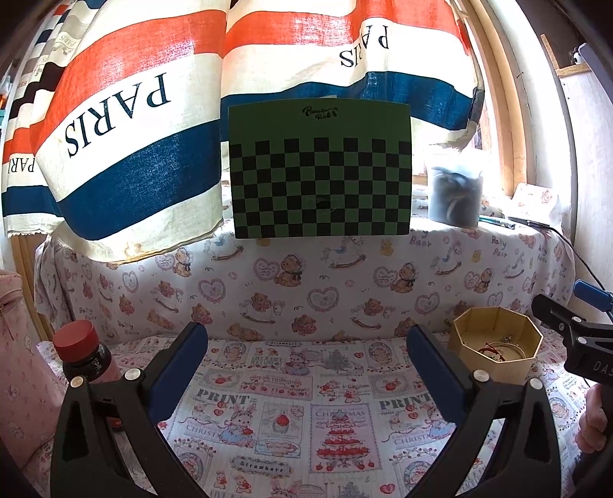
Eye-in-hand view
**How far is the spot at (428, 378) from where the picture was taken?**
7.8 centimeters

**For my depth test, please say which of the spot at (179, 116) and the spot at (447, 239) is the farther object.**
The spot at (447, 239)

**Camera-to-spot at (308, 384) range?**
21.2 centimeters

**Measure how far the spot at (497, 338) and the spot at (349, 311) are from each other.**
22.0 centimeters

